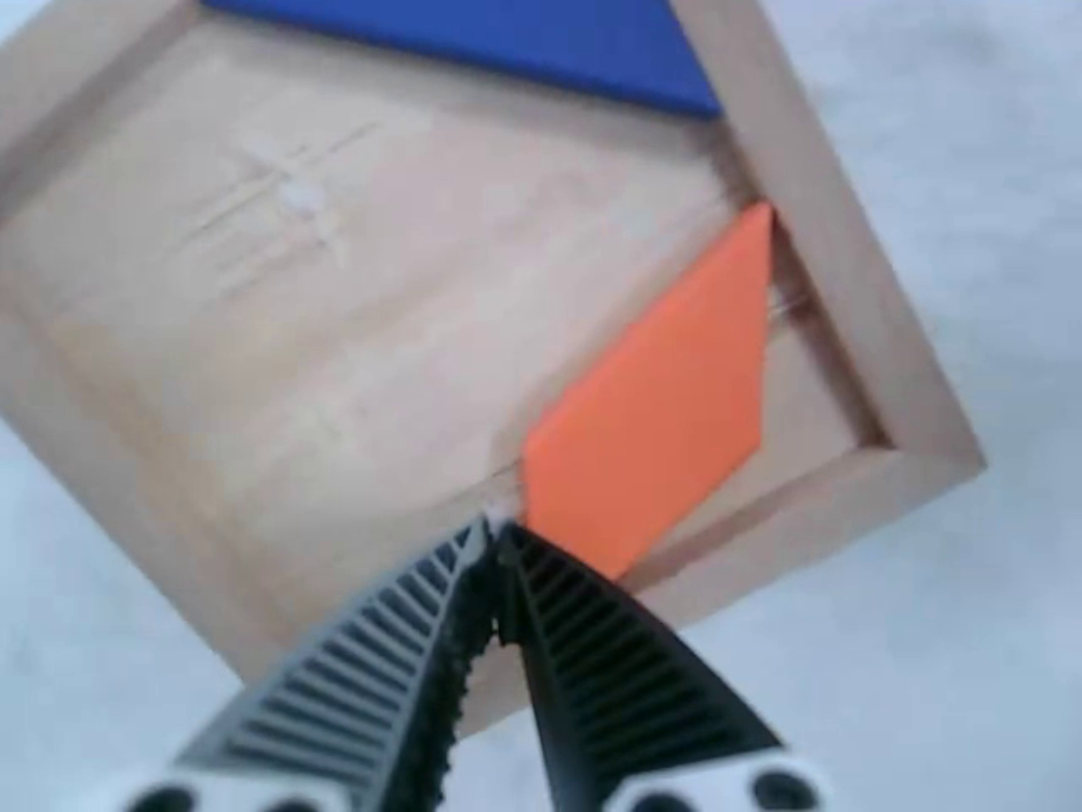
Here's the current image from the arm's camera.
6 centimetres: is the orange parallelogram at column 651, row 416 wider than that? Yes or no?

No

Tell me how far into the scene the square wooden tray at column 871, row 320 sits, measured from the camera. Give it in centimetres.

11.1

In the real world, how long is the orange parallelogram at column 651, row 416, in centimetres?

4.8

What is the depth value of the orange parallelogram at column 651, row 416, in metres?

0.114

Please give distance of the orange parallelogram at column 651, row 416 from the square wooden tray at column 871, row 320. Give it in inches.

1.4

